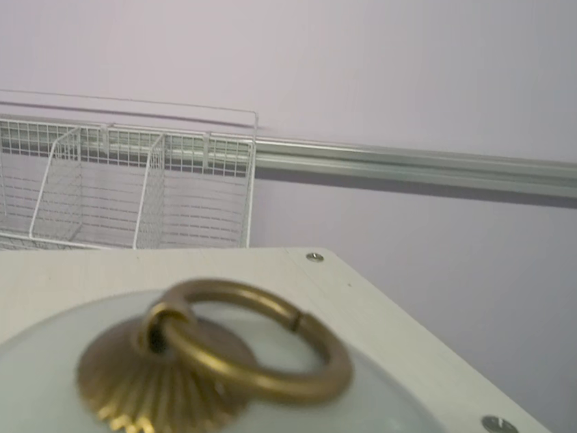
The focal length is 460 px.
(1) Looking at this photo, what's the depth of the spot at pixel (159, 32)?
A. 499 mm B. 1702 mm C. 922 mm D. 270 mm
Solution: A.
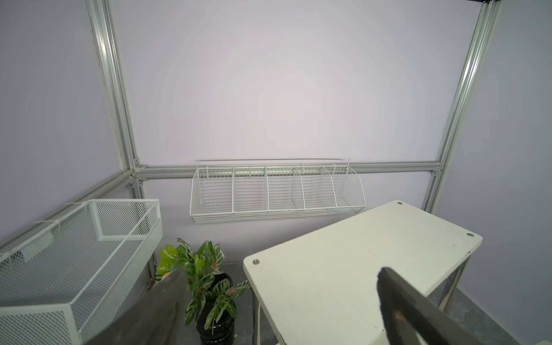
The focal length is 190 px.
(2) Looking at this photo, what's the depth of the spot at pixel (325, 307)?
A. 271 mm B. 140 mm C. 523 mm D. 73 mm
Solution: A.
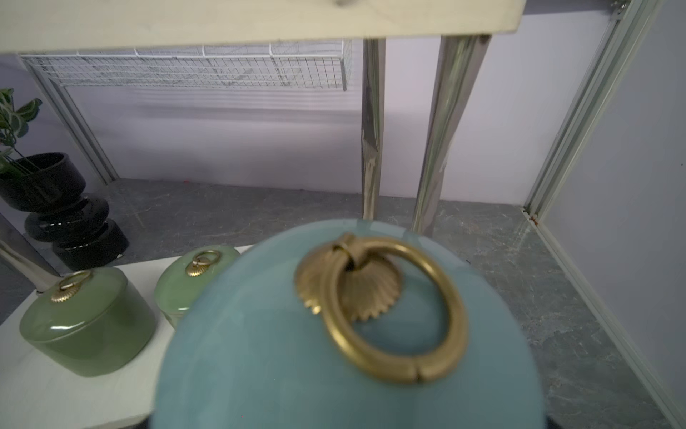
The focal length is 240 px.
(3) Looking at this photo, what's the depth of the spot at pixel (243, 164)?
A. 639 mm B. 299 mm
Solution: A.
